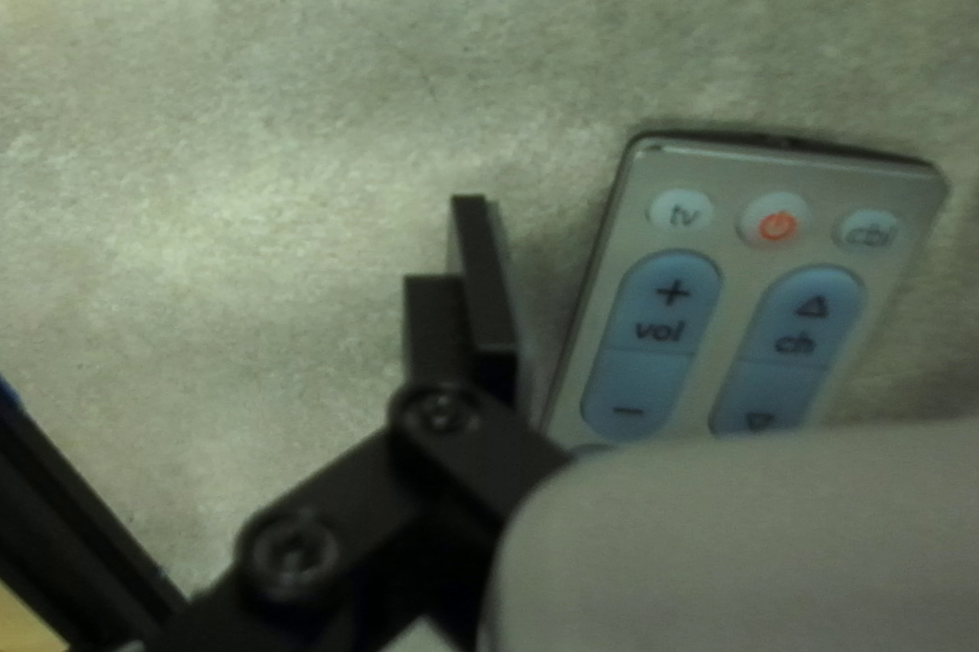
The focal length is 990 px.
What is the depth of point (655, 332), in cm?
16.2
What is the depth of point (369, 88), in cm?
15.9
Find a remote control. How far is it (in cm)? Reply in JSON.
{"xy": [758, 295], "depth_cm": 15.7}
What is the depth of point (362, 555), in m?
0.096
